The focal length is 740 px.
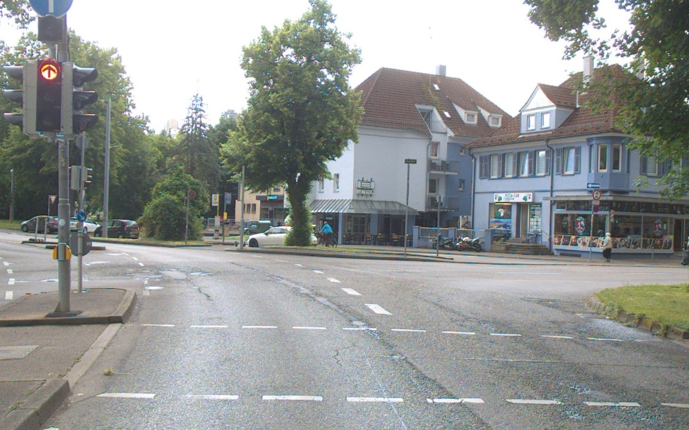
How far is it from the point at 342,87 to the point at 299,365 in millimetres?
27486

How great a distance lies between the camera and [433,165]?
5875 centimetres

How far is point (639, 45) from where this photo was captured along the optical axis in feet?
54.5

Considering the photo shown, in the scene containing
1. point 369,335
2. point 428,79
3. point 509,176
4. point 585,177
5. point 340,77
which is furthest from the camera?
point 428,79

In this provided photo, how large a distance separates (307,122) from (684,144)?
82.6 ft

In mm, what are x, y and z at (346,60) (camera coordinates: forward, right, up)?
(35130, 103, 7018)

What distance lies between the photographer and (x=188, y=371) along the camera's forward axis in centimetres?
726

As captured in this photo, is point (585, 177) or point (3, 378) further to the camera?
point (585, 177)

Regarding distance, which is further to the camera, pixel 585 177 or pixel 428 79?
pixel 428 79

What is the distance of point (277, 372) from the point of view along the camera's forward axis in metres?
7.58

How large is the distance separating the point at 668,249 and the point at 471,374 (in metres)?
42.5

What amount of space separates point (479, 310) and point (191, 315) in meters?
5.22

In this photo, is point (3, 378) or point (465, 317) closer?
point (3, 378)

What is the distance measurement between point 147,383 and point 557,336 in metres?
6.03

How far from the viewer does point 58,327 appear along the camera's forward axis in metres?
9.95

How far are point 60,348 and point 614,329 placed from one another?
810 centimetres

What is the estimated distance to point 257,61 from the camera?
3578cm

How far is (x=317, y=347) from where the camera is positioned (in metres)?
8.69

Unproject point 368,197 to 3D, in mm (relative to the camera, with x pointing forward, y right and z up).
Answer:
(57090, 1892, 1278)

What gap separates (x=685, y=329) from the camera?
10601 mm

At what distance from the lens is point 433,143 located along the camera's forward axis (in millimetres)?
60616

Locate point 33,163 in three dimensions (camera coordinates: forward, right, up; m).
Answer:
(70.94, -29.89, 4.75)

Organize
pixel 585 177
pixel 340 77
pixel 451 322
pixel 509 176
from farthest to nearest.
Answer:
1. pixel 509 176
2. pixel 585 177
3. pixel 340 77
4. pixel 451 322
